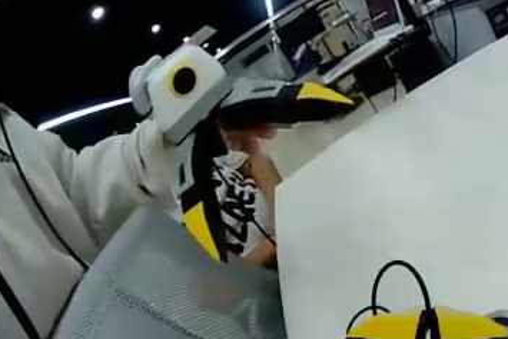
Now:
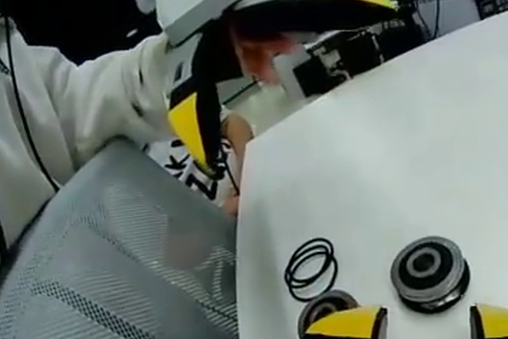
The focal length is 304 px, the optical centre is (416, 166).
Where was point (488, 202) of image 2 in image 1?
out of view
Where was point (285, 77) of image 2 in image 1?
hidden
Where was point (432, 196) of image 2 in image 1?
[491, 257]
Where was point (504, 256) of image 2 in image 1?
out of view
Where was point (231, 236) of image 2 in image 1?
[274, 296]
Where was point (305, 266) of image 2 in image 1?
hidden
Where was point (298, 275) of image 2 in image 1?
out of view
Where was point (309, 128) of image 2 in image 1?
[341, 171]
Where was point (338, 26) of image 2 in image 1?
moved
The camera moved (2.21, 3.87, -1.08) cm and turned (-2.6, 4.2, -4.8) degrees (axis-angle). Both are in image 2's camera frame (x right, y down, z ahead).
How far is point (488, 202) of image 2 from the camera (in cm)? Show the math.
In image 1: out of view, so can't triangulate
Depth by eye ≈ 20.8 cm
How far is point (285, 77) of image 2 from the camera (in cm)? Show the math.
In image 1: hidden, so can't triangulate
Depth by eye ≈ 366.1 cm
